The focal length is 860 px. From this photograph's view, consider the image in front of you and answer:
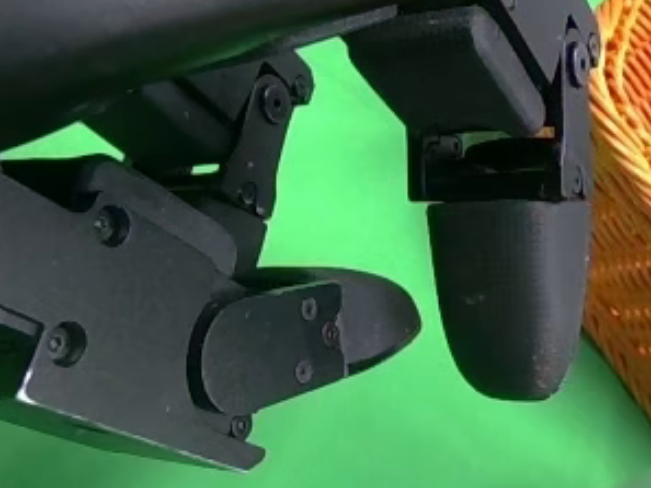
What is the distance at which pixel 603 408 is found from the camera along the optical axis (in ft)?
1.134

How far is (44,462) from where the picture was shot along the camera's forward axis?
20.5cm

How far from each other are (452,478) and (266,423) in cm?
7.2

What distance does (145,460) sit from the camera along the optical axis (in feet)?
0.720

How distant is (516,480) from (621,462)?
69 millimetres

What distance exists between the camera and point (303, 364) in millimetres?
117

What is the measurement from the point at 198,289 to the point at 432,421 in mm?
195

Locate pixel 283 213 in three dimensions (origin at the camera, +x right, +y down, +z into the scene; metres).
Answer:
(-0.012, -0.010, 0.276)

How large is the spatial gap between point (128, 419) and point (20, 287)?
0.019 m

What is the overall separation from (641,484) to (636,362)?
158 mm

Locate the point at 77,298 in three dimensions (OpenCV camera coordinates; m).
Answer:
(-0.024, 0.005, 0.089)

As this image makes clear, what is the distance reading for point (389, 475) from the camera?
26.3cm

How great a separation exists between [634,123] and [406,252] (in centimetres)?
9.1

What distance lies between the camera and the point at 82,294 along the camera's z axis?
89mm

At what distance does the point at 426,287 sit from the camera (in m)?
0.305

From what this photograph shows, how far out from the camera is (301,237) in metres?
0.277

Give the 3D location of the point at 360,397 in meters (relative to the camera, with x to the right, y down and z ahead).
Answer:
(0.011, 0.047, 0.269)

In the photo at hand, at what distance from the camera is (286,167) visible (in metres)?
0.284
